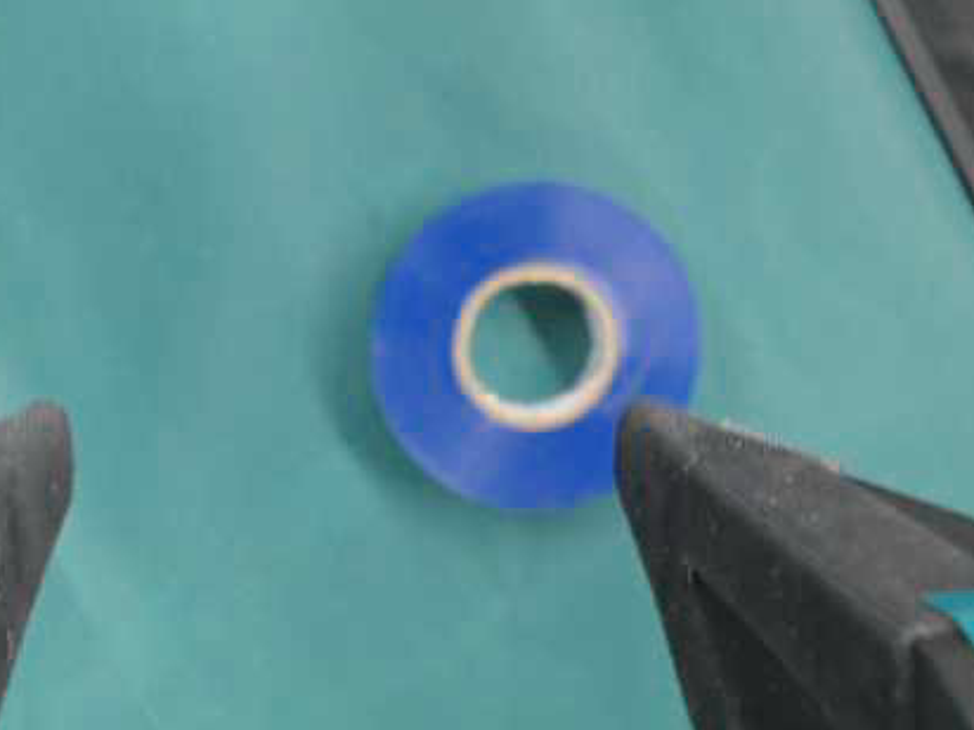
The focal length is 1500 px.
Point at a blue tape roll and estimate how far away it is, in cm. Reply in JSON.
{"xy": [514, 454], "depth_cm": 34.4}
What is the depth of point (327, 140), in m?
0.356
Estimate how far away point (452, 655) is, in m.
0.368
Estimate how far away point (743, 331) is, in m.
0.358
